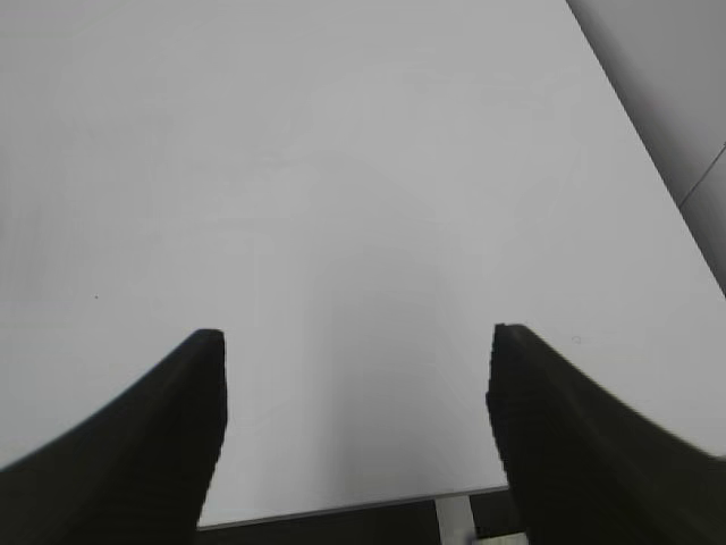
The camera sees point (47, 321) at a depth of 38.4 cm.
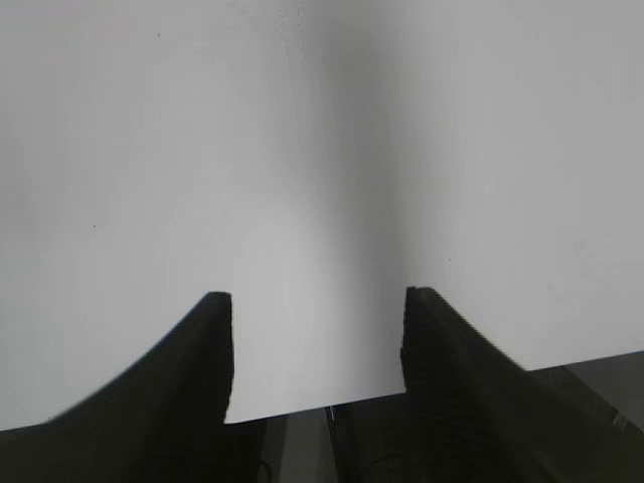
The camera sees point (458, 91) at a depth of 33.2 cm.
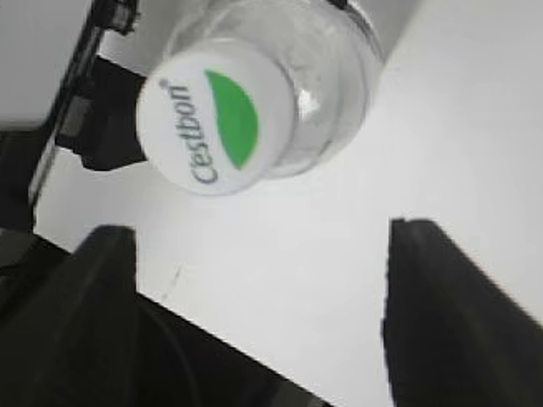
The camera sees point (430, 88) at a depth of 32.9 cm.
